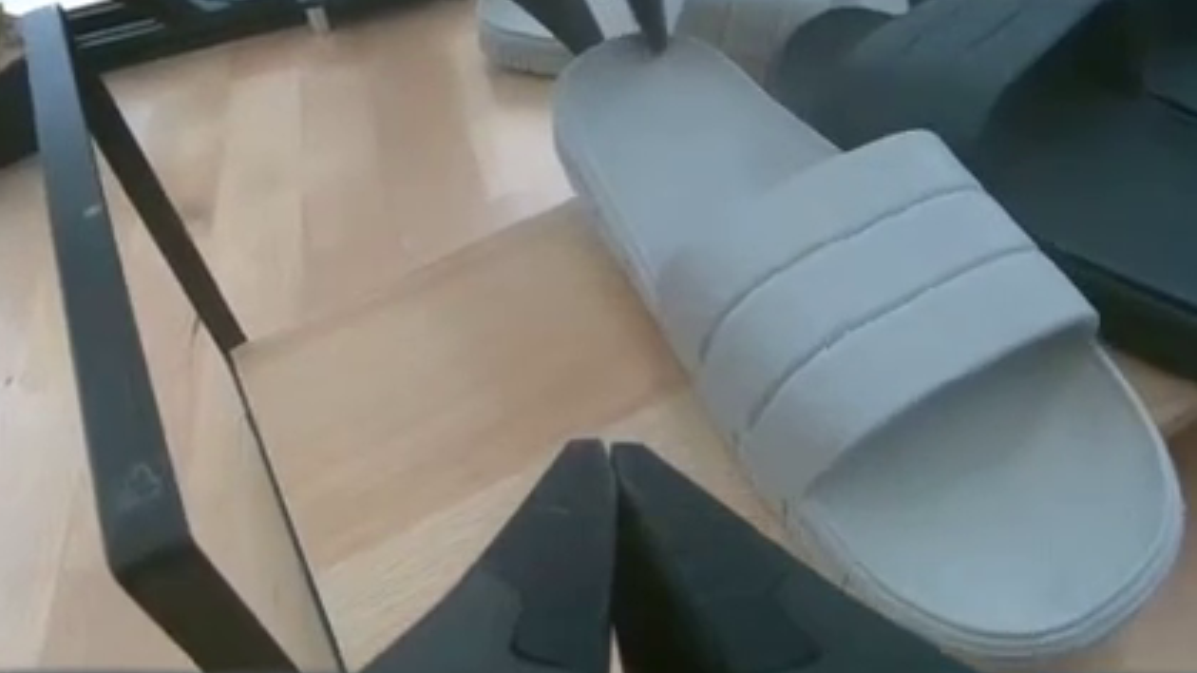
From this photo, how wide is the light grey rubber slide at (919, 400), in centimeters? Best guess: 9.2 centimetres.
In the real world, how wide is the strap at (867, 286), in centimeters? Roughly 9.2 centimetres.
Need depth of the strap at (867, 286) from the camera. (Unit: centimeters) 23.6 centimetres.
